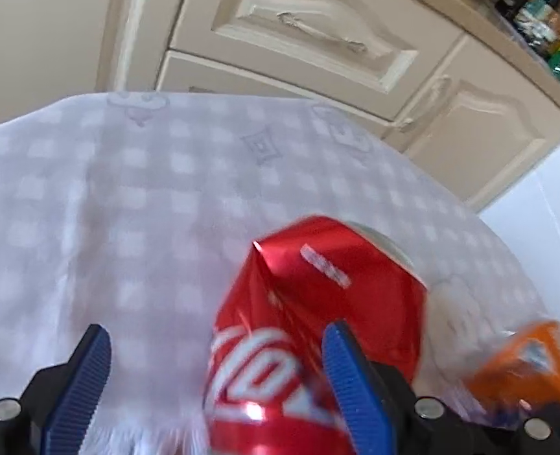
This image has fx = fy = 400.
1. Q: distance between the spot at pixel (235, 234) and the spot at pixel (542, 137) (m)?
0.832
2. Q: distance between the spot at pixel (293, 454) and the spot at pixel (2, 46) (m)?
0.665
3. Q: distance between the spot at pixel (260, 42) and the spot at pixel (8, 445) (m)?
0.574
